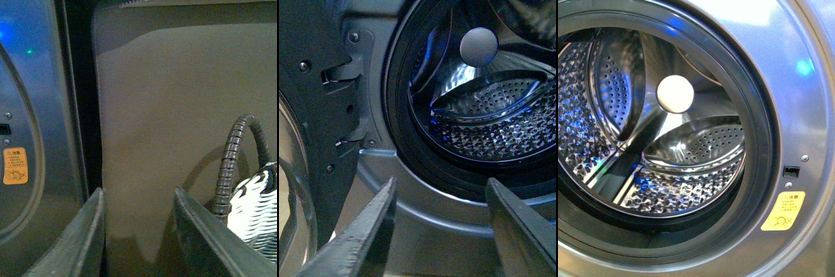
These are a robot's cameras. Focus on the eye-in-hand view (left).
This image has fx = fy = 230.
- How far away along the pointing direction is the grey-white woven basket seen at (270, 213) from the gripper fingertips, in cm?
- 13.5 cm.
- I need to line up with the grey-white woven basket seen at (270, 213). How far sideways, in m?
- Right: 0.195 m.
